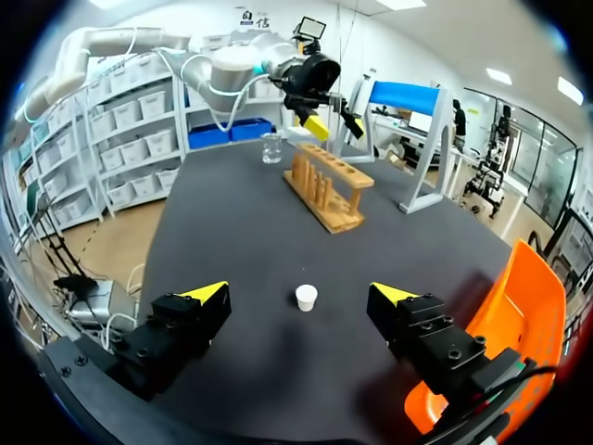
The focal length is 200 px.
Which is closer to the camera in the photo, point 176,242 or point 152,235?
point 176,242

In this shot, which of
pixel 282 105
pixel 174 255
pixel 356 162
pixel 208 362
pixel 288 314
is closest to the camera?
pixel 208 362

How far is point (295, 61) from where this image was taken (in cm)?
30.5

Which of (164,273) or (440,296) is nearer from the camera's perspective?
(440,296)

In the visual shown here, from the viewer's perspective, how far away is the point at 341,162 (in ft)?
1.111

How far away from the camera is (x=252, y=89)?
5.205 feet

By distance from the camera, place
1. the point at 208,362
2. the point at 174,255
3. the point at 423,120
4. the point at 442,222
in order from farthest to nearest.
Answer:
the point at 423,120, the point at 442,222, the point at 174,255, the point at 208,362

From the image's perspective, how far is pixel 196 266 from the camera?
0.790 feet

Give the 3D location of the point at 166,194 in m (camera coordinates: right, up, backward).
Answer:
(-1.474, 0.243, -1.777)

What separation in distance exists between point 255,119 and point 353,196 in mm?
2295

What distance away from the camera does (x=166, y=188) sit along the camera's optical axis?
5.864ft

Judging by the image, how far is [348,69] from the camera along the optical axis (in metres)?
2.213

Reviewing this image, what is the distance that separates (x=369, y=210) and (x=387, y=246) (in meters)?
0.100

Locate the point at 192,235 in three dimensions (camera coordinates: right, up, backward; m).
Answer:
(-0.183, -0.032, -0.294)

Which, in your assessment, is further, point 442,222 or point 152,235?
point 152,235

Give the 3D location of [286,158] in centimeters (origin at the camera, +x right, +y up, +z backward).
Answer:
(-4.4, 18.3, -60.6)

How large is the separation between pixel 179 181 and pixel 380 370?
1.965ft

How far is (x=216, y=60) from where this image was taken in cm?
28.9

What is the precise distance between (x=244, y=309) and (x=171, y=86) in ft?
8.169

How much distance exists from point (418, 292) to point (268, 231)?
24.1 cm

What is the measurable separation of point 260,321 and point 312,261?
10.7 centimetres

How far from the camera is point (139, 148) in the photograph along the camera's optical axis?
138.3 cm

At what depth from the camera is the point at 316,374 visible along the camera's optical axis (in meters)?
0.137
